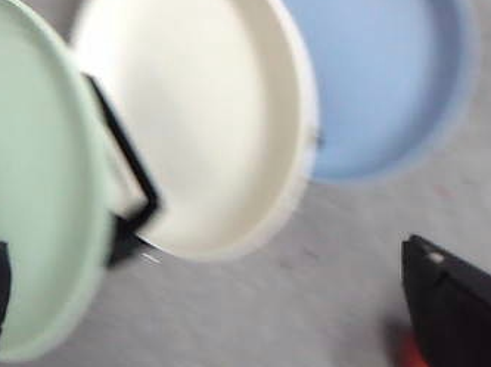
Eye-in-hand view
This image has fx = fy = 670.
- gripper to the blue plate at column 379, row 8: go left or go right?
- Right
- How far must the end effector move forward until its tips are level with the blue plate?
- ~40 centimeters
